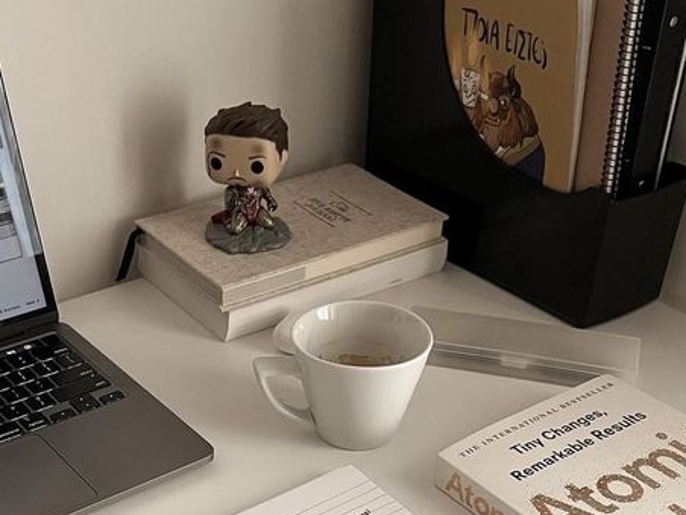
The estimated length of the funko pop figure at pixel (246, 176) is 9.6 cm.
A string stretched from the funko pop figure at pixel (246, 176) to the white coffee cup at pixel (349, 369) would measure 19.8 cm.
The funko pop figure at pixel (246, 176) is approximately 4.4 cm in width.
